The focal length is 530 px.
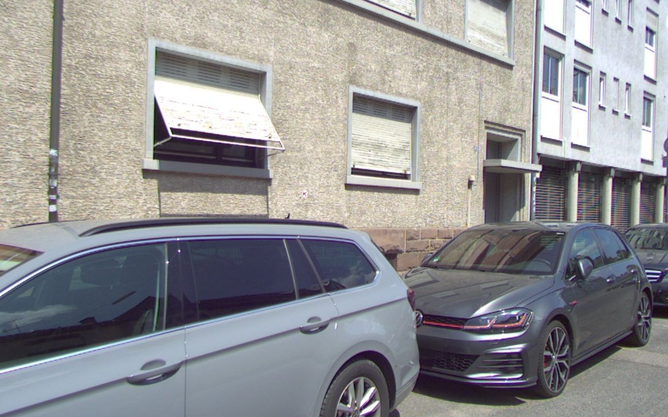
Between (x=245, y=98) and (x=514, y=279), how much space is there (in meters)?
4.76

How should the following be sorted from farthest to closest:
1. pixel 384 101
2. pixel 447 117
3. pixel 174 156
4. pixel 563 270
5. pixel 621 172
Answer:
1. pixel 621 172
2. pixel 447 117
3. pixel 384 101
4. pixel 174 156
5. pixel 563 270

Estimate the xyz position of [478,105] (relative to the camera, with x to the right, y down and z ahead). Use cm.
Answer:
(316, -218, 1198)

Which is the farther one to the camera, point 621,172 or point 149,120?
point 621,172

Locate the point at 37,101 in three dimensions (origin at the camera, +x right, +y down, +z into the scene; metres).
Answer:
(-3.39, -1.18, 5.84)

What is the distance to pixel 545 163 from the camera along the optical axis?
1613 centimetres

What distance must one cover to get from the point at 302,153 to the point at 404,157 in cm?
268

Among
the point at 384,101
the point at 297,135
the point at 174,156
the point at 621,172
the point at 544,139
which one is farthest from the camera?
the point at 621,172

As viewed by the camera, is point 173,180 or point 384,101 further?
point 384,101

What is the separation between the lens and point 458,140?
11518mm

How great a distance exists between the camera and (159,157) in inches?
267

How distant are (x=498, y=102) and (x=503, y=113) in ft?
1.12

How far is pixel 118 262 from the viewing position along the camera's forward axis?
7.19 ft

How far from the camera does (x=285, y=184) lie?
832 centimetres

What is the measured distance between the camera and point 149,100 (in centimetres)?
673

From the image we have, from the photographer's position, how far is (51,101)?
584 centimetres

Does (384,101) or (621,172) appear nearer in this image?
(384,101)

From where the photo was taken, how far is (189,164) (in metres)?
7.09

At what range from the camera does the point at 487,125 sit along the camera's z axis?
12404mm

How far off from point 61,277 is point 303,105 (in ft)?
19.0

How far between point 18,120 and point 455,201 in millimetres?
8408

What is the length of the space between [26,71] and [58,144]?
829 mm

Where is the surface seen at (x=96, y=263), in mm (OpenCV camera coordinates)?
(-969, 215, 2093)
